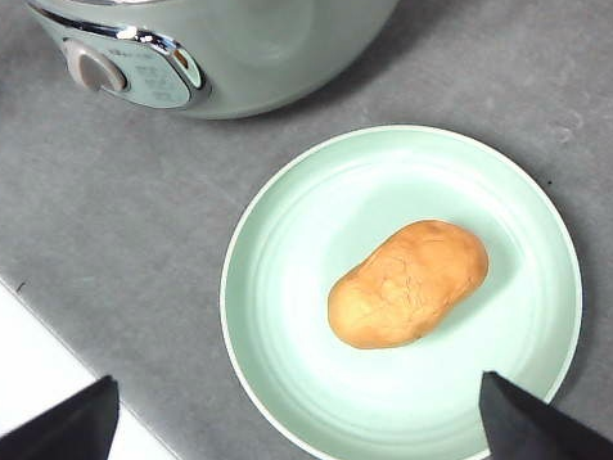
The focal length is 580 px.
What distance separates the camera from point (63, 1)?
0.31 meters

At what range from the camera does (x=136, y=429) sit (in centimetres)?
35.7

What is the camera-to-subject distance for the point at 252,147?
1.320ft

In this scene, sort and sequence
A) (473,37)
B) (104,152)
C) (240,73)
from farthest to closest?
(104,152) > (473,37) > (240,73)

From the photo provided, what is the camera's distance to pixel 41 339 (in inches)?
15.36

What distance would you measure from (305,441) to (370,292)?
3.62 inches

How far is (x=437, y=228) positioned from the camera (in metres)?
0.31

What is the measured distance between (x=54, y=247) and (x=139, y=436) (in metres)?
0.15

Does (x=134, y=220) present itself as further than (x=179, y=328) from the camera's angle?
Yes

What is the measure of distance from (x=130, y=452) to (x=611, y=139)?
34.7 centimetres

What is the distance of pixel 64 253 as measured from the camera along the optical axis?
0.41m

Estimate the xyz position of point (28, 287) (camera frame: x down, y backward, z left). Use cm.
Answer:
(4.0, -40.5, 19.4)

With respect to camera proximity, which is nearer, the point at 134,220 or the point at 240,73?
the point at 240,73

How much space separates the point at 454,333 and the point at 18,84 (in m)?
0.38

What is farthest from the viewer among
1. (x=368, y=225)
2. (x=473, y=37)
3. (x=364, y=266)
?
(x=473, y=37)

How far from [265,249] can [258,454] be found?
12.2 cm

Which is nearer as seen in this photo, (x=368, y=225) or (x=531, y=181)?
(x=531, y=181)

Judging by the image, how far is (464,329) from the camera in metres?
0.33

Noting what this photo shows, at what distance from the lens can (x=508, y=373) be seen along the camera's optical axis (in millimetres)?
318

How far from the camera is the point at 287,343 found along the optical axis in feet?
1.14

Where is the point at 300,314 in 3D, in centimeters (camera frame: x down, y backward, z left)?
(5.2, -35.3, 0.4)

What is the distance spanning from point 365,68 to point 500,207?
13.5 centimetres

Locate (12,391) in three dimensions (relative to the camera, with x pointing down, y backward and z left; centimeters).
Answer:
(10.7, -38.3, 19.6)
